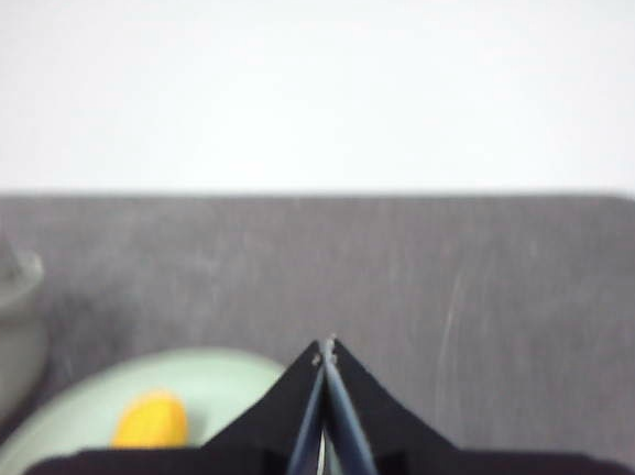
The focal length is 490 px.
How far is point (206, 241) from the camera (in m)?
0.668
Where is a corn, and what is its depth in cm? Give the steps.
Pixel: (153, 420)
Edge pixels: (119, 420), (187, 420)
Size in the image = 187 − 119 = 68 px
Real size ≈ 4.2 cm
Depth = focal length × real size ÷ size in the image = 490 × 4.2 ÷ 68 = 30.3 cm
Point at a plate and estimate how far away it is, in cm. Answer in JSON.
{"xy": [64, 434], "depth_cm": 34.5}
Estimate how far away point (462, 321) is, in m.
0.467
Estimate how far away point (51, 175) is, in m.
0.896
